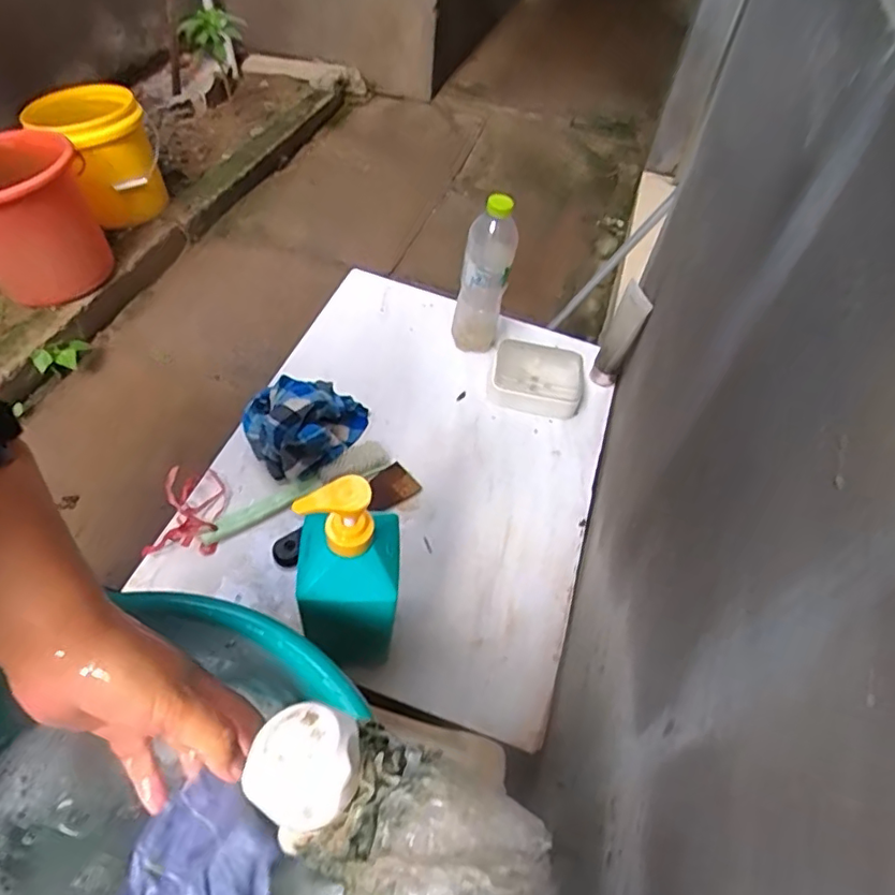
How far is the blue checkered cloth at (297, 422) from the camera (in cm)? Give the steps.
Edges: (270, 475), (360, 402)
True size ≈ 14.1 cm
Size in the image = √((360 - 270)² + (475 - 402)²) = 116 px
Focal length ≈ 600 px
Depth = focal length · true size / size in the image = 600 · 14.1 / 116 = 72.9 cm
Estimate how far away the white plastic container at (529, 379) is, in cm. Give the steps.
Edges: (490, 370), (583, 389)
True size ≈ 13.4 cm
Size in the image = √((583 - 490)² + (389 - 370)²) = 95 px
Depth = focal length · true size / size in the image = 600 · 13.4 / 95 = 84.6 cm
